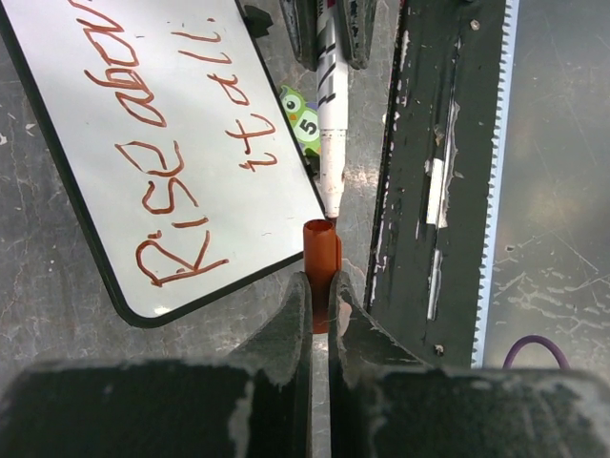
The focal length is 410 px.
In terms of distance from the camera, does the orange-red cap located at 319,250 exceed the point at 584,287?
no
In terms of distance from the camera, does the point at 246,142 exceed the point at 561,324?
no
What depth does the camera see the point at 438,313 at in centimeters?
41.2cm
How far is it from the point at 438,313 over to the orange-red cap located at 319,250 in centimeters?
31.8cm
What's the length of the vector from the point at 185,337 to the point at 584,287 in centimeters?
42.3cm
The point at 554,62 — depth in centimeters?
45.2cm
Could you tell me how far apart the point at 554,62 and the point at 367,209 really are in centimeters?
28.1cm
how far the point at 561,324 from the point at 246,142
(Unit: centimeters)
38.0cm
